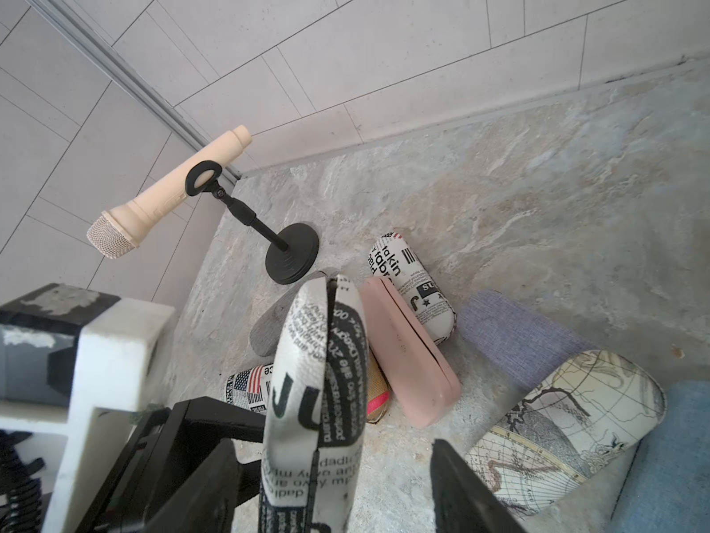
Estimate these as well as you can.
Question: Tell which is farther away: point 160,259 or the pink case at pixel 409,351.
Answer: Point 160,259 is the more distant one.

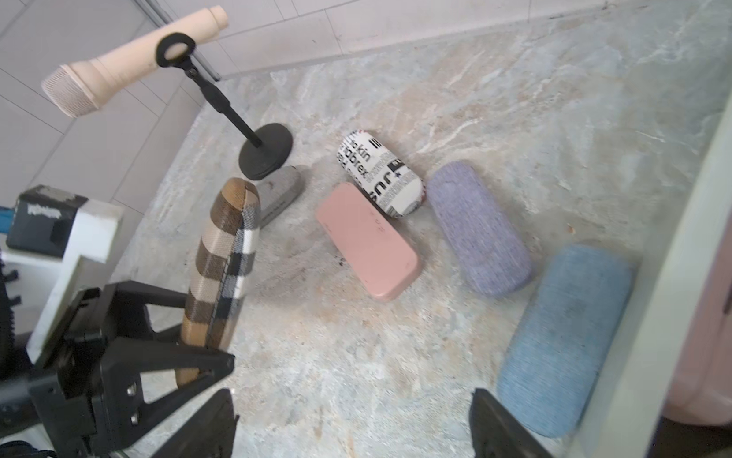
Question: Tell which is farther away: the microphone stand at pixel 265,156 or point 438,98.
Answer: The microphone stand at pixel 265,156 is the more distant one.

